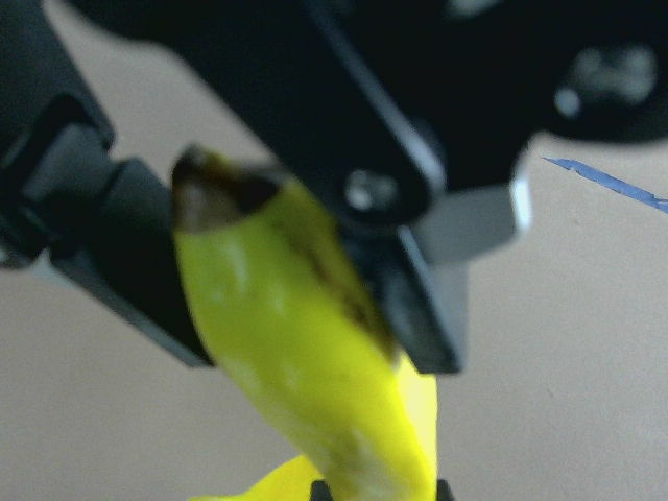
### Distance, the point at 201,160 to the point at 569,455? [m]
The estimated distance from the point at 569,455 to the point at 201,160 is 0.323 meters.

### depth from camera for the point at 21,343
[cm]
The point at 21,343 has a depth from the camera of 33.4 centimeters.

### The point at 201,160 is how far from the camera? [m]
The point at 201,160 lies at roughly 0.088 meters from the camera.

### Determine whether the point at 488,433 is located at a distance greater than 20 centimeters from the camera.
yes

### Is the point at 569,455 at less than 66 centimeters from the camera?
yes

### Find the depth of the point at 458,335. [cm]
The distance from the camera to the point at 458,335 is 9.4 centimeters.

